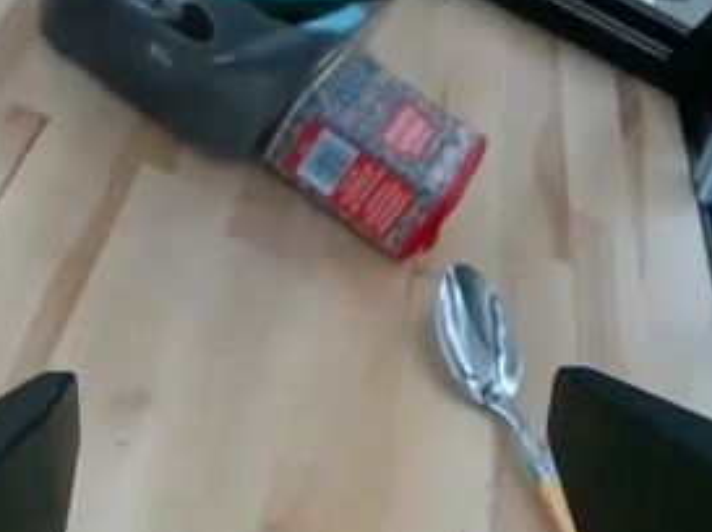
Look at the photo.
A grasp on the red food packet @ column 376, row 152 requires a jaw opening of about 0.082 m.
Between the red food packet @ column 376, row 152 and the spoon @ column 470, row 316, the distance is 0.082 m.
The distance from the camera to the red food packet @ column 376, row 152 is 0.363 m.
